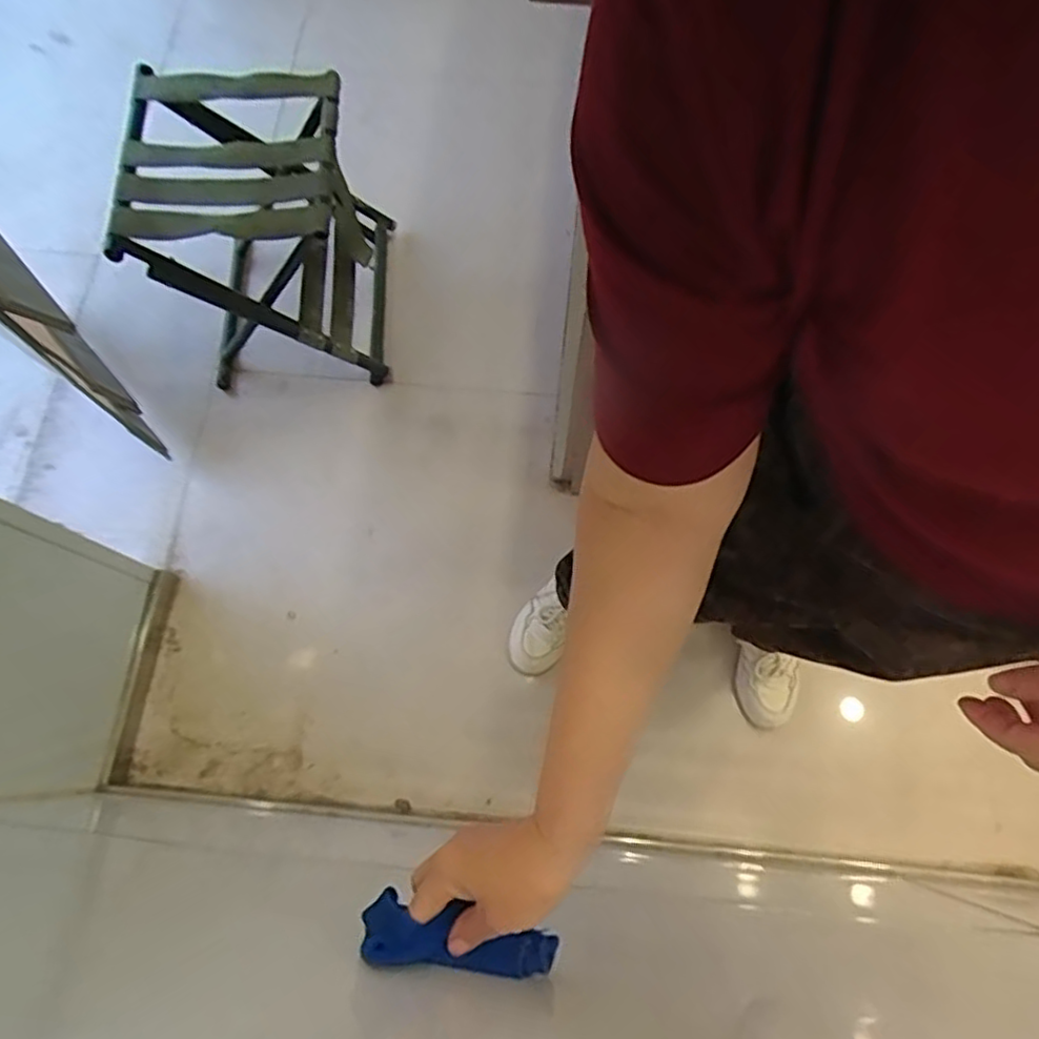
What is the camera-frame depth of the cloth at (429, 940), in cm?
42.7
